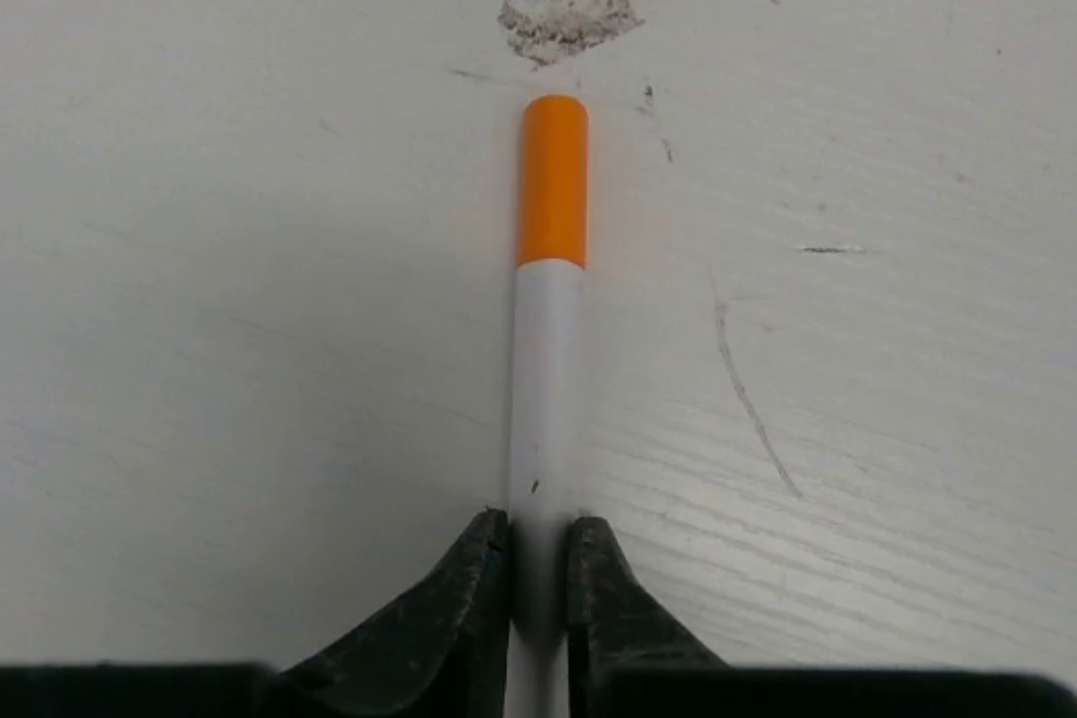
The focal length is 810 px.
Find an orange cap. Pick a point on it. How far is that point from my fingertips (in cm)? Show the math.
Where the fingertips would meet: at (544, 535), depth ≈ 14.9 cm
Orange cap: at (554, 140), depth ≈ 14.6 cm
Ahead = object depth - fingertip depth = 14.6 - 14.9 = -0.3 cm
Right of the fingertips ≈ 0.2 cm
Down from the fingertips ≈ -7.2 cm
Total distance = sqrt(ahead^2 + right^2 + down^2) = sqrt((-0.3)^2 + 0.2^2 + (-7.2)^2) = 7.2 cm
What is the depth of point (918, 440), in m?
0.152
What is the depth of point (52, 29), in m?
0.150
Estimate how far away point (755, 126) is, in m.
0.153
